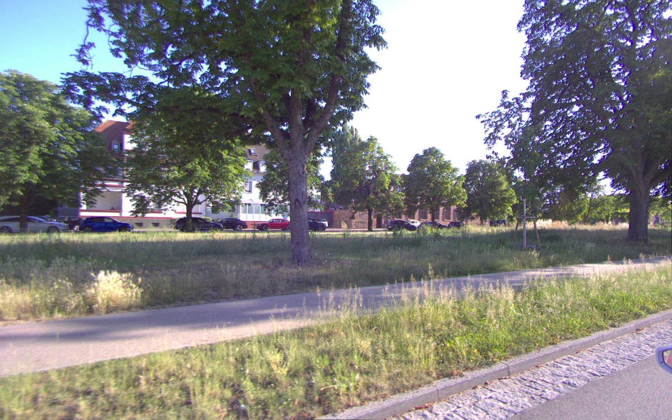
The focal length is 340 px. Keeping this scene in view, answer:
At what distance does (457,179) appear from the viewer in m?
43.3

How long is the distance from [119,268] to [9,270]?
1540 mm

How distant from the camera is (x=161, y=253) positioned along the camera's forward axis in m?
9.01

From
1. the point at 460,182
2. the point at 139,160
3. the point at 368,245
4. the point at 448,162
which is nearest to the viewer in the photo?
the point at 368,245

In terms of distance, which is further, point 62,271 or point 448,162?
point 448,162

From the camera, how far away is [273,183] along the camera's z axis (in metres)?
34.2

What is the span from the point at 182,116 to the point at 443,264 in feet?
25.4

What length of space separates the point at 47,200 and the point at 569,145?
52241 mm

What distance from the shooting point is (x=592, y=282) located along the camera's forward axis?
6.21 m

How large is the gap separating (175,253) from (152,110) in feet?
11.5

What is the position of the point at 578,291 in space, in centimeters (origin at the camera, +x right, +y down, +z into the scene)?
(435, 138, 625)

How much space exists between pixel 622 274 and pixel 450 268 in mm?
3447

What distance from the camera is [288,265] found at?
776cm

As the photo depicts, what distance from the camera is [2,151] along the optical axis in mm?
22263

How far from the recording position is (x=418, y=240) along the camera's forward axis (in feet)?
46.8

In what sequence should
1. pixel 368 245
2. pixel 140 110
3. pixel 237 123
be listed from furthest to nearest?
pixel 368 245 → pixel 237 123 → pixel 140 110

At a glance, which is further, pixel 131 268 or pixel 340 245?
pixel 340 245

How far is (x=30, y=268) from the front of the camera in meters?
5.77

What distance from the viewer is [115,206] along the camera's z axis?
38.7 meters

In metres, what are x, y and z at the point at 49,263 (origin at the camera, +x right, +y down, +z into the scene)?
(-5.10, 0.86, 6.08)

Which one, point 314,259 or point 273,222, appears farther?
point 273,222

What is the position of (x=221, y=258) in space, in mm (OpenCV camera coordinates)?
(-2570, 972, 7575)

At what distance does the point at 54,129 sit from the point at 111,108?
1938 cm
